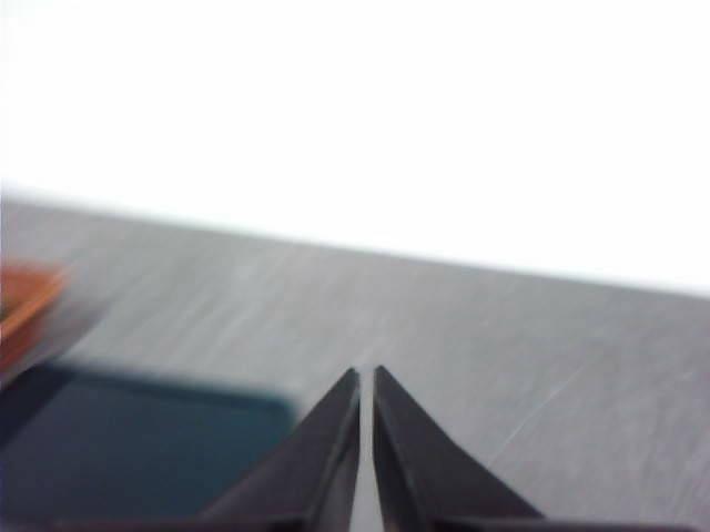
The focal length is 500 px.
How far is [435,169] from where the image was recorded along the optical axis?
72.9 cm

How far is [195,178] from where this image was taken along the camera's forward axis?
796 mm

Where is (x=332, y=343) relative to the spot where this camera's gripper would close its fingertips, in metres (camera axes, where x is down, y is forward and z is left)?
(0.061, 0.452, 0.038)

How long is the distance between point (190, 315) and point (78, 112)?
41.9cm

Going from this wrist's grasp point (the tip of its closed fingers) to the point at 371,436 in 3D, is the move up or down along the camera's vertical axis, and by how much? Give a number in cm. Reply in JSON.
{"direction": "down", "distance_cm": 12.8}

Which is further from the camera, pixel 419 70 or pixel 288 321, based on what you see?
pixel 419 70

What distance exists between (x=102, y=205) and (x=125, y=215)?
62 mm

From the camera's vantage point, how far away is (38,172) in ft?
2.732

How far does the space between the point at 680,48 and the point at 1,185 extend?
1025 millimetres

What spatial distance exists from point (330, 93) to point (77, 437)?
516 mm

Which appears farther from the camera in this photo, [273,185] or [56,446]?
[273,185]

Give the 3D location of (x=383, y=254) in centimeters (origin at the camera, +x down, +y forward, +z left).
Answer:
(-1.6, 78.1, -3.0)

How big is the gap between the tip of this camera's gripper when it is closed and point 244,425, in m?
0.364

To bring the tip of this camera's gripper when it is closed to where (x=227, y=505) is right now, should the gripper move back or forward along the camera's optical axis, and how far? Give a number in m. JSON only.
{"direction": "back", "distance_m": 0.054}

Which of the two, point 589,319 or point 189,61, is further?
point 189,61

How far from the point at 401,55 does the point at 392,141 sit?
0.372 ft

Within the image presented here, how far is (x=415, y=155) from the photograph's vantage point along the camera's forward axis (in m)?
0.725

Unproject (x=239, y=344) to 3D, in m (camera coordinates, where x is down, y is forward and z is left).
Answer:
(0.089, 0.556, 0.139)

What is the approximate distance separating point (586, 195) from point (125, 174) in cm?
70.7

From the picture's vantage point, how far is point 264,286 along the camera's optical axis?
665 mm

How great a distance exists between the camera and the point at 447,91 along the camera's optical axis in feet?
2.232

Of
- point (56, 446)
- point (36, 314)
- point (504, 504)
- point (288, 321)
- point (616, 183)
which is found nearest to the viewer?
point (504, 504)

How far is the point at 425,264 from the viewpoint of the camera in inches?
30.26

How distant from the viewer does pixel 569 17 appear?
0.621 metres

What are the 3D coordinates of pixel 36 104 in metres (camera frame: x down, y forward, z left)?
(-0.249, 0.781, 0.511)

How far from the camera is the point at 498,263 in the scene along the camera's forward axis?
77.9cm

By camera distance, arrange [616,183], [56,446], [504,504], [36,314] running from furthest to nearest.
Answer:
[616,183] → [36,314] → [56,446] → [504,504]
